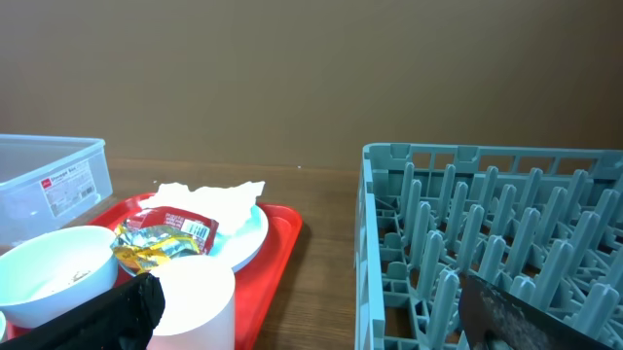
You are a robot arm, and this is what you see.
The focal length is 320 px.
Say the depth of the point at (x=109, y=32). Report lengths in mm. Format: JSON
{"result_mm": 597}

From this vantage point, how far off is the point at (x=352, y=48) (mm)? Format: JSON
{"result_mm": 542}

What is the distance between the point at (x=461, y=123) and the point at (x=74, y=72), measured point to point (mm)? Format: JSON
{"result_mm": 770}

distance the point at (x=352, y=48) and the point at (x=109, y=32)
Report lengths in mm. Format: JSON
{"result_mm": 462}

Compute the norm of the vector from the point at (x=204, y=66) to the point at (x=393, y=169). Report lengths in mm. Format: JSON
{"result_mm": 398}

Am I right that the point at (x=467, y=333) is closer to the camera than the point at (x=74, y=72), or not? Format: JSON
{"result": true}

